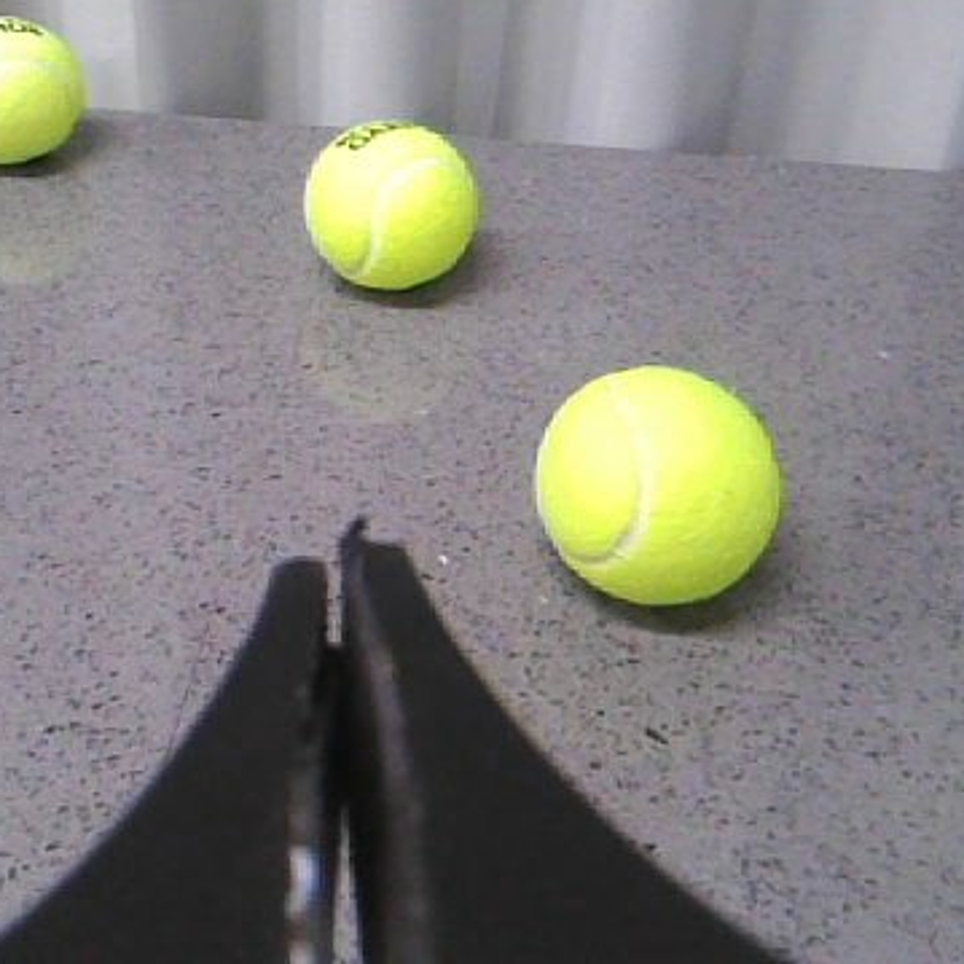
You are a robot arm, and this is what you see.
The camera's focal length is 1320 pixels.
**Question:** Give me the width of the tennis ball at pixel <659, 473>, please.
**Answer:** 6.6 cm

